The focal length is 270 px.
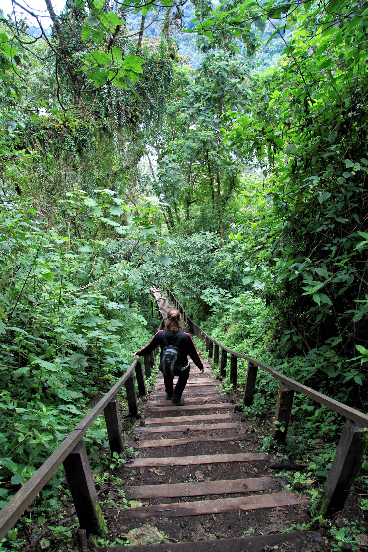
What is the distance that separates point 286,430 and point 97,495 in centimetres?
163

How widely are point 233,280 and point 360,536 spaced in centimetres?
885

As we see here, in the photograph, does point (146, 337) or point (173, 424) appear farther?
point (146, 337)

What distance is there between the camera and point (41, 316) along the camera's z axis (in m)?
2.53

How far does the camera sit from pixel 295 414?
2.76 meters

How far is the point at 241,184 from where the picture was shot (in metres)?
14.2

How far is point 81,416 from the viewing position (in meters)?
2.73

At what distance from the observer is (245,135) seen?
254cm

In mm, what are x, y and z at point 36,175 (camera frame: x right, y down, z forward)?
(-3037, -2077, 5527)

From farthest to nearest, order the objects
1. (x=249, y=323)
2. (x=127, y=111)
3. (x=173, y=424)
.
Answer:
(x=127, y=111), (x=249, y=323), (x=173, y=424)

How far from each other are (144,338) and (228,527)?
5665 mm

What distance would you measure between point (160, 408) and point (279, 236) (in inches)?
113

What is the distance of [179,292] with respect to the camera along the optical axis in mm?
11539

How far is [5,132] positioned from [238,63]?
6508 mm

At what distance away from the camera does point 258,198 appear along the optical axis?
367 centimetres

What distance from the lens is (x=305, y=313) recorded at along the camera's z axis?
2.84 meters

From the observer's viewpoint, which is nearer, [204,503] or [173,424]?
[204,503]

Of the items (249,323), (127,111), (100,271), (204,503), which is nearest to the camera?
(204,503)

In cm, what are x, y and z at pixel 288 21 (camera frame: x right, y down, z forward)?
(85, -208, 219)

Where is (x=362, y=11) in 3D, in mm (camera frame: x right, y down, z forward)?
(1175, -1744, 1767)

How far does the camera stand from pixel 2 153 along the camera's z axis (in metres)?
3.06

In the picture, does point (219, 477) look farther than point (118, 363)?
No

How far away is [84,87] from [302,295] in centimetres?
803
